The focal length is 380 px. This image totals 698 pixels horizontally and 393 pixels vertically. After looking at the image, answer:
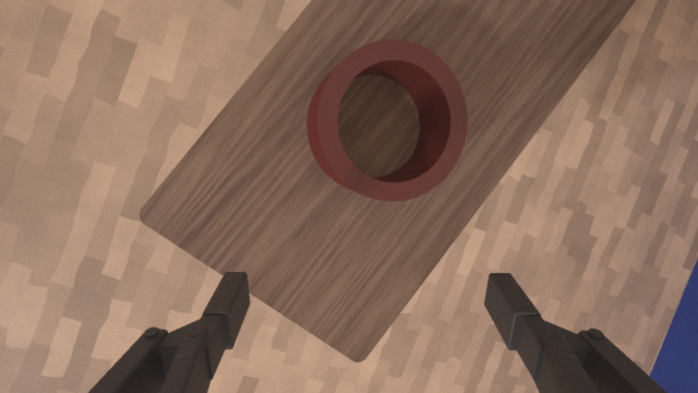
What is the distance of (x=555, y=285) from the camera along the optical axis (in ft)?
1.13

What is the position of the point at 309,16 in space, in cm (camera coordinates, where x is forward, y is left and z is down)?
(26.3, 2.8, -12.5)

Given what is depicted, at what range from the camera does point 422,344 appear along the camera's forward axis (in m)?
0.32

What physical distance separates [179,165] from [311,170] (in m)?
0.09

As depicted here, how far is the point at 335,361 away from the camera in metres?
0.30

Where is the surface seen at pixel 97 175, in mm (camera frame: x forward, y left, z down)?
(244, 163, -14)

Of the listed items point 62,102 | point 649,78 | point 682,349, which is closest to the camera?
point 62,102

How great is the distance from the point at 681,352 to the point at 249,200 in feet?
1.90

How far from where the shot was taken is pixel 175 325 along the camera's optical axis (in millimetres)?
267

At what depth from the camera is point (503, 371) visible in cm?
34.1

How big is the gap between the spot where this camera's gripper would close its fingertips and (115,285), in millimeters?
186

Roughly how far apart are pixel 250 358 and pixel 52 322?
0.431 feet

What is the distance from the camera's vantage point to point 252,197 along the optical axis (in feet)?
0.88

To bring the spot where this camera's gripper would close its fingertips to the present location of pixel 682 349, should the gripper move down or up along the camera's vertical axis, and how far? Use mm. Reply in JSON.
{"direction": "down", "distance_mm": 155}

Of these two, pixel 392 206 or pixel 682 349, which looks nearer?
pixel 392 206

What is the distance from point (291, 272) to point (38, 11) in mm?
227

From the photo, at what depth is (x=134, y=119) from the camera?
0.24 meters

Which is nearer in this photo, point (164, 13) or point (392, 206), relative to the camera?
point (164, 13)

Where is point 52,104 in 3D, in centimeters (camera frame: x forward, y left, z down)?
(23.3, 18.3, -5.7)

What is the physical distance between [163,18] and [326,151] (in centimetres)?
13.8

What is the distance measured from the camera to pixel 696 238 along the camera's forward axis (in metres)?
0.38

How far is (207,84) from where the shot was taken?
25.3 cm

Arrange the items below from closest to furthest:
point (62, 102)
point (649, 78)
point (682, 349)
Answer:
point (62, 102) < point (649, 78) < point (682, 349)

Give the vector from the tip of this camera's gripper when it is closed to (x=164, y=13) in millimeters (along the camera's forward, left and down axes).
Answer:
(69, 127, -160)

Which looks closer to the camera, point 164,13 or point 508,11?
point 164,13

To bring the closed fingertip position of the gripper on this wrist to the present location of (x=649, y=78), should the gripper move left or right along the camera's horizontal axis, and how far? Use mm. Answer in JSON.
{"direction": "right", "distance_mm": 264}

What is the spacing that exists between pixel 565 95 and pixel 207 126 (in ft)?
0.96
